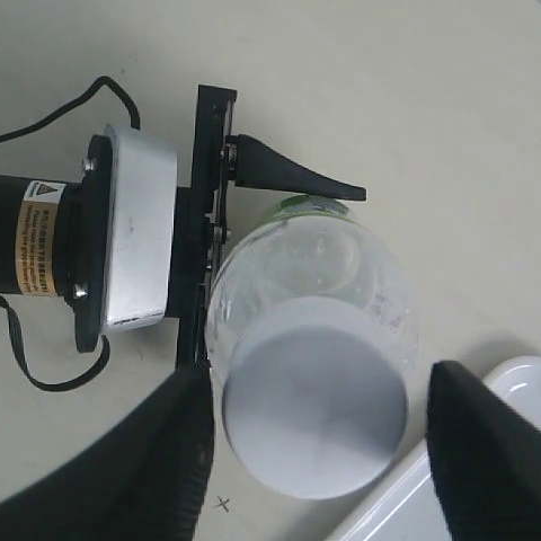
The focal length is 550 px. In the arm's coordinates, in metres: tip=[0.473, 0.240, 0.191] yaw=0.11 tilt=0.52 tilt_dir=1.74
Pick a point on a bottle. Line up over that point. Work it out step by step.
Bottle: pixel (311, 329)
Going straight down, the gripper lands at: (323, 405)
Offset right in the picture: about -0.003 m
Offset up in the picture: about 0.015 m
Picture right, in the arm's axes = (cos(yaw), sin(yaw)) = (cos(0.11), sin(0.11)) = (0.994, 0.110)
Picture up, in the arm's axes = (-sin(yaw), cos(yaw)) = (-0.110, 0.994)
Move = offset right * picture right + offset up * picture up = -0.003 * (0.994, 0.110) + 0.015 * (-0.110, 0.994) = (-0.005, 0.015) m
Target = tip + move = (0.473, 0.240) + (-0.005, 0.015) = (0.468, 0.255) m
Length of the move = sqrt((-0.005)^2 + 0.015^2) = 0.016 m
Lined up to begin with (within 0.02 m)? 0.016 < 0.02, so yes
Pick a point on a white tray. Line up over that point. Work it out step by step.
White tray: pixel (401, 510)
Going straight down, the gripper lands at: (323, 405)
Offset right in the picture: about 0.045 m
Offset up in the picture: about -0.076 m
Picture right, in the arm's axes = (cos(yaw), sin(yaw)) = (cos(0.11), sin(0.11)) = (0.994, 0.110)
Picture up, in the arm's axes = (-sin(yaw), cos(yaw)) = (-0.110, 0.994)
Move = offset right * picture right + offset up * picture up = 0.045 * (0.994, 0.110) + (-0.076) * (-0.110, 0.994) = (0.053, -0.071) m
Target = tip + move = (0.473, 0.240) + (0.053, -0.071) = (0.526, 0.169) m
Length of the move = sqrt(0.053^2 + (-0.071)^2) = 0.089 m
Lined up to begin with (within 0.02 m)? 0.089 >= 0.02, so no
